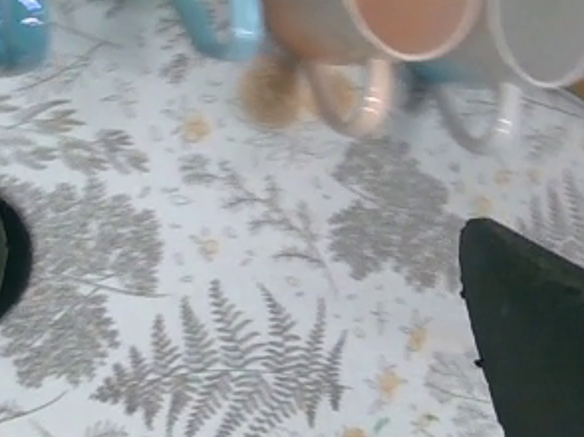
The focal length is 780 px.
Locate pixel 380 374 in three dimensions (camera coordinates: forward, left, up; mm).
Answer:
(505, -54, -96)

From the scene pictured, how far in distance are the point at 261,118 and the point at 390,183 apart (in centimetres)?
10.1

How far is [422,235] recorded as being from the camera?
50.9 cm

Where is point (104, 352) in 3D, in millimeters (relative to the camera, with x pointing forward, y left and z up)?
(408, 98, -69)

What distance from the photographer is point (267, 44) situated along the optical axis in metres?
0.435

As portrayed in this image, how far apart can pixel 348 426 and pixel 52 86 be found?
272mm

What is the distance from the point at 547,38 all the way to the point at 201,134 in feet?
0.705

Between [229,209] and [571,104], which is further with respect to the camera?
[571,104]

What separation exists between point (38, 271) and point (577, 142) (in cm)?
39.1

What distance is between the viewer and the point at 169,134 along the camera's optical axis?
0.412 meters

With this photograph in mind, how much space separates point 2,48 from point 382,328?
0.306 m

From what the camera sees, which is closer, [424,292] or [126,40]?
[126,40]

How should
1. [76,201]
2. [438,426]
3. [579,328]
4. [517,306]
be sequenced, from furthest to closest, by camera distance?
[438,426] → [76,201] → [517,306] → [579,328]

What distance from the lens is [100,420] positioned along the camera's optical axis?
41.2cm

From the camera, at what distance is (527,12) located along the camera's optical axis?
47.8 cm

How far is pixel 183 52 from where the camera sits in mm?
410

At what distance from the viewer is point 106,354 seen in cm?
40.9

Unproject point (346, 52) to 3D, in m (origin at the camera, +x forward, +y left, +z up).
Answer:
(0.390, -0.027, 0.084)

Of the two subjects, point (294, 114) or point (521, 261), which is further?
point (294, 114)

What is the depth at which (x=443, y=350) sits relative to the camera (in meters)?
0.530

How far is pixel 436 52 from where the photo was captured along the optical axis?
38.6 cm

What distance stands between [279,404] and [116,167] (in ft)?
0.564

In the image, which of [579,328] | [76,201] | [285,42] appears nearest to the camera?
[579,328]
